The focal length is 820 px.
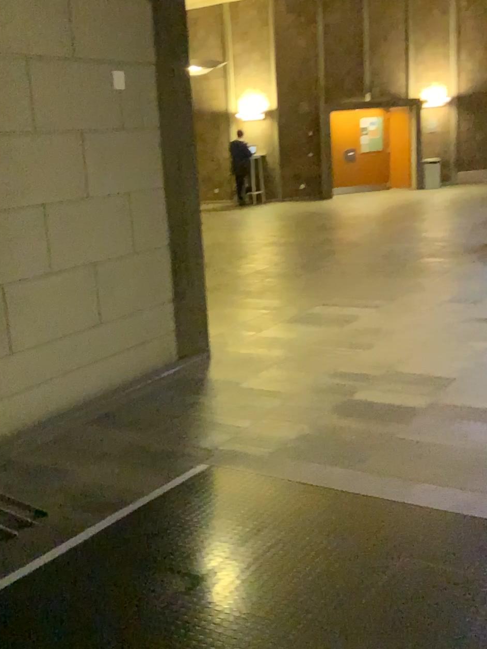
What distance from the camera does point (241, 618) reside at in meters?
2.55

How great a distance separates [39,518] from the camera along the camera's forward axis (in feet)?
11.4

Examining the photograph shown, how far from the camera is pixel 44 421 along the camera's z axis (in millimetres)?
4674

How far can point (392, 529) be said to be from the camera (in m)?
3.17

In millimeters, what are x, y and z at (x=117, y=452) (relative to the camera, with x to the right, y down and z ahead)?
(-647, 657, 4187)

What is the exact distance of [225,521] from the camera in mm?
3270

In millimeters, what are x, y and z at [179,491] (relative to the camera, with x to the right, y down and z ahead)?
(-284, 739, 3631)

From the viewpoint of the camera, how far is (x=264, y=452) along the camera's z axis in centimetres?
408

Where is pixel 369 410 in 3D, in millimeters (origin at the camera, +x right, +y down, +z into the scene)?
(695, 475, 4610)

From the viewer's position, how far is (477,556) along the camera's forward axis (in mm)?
2937

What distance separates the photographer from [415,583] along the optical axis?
274 centimetres

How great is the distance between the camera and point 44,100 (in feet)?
15.1
